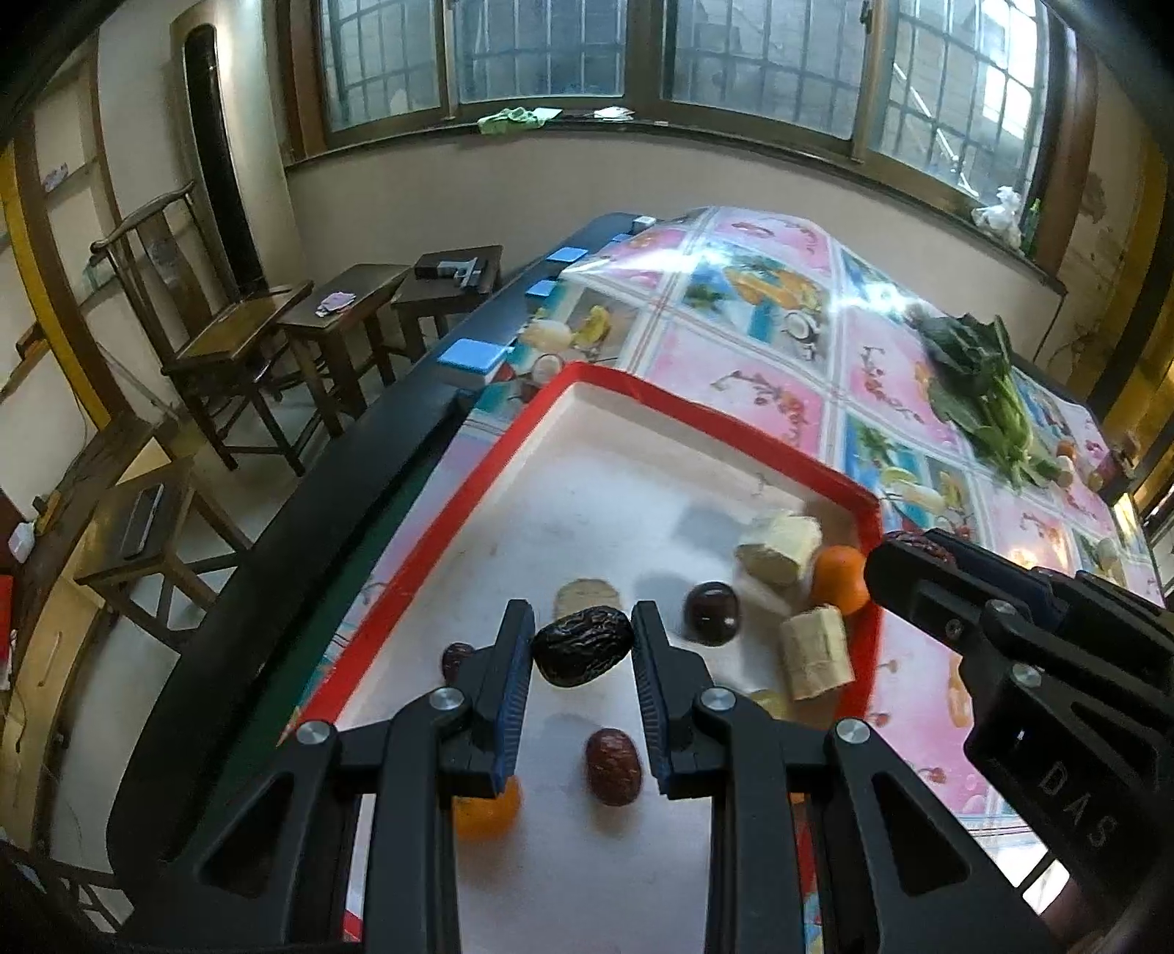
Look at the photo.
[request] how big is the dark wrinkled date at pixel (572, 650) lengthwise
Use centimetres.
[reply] 2.6
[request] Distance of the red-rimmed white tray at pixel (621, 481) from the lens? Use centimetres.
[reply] 22.6
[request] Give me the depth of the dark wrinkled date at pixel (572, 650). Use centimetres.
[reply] 10.7
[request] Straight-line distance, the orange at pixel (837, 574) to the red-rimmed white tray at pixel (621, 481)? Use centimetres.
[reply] 11.3
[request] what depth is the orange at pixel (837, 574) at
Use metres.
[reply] 0.173
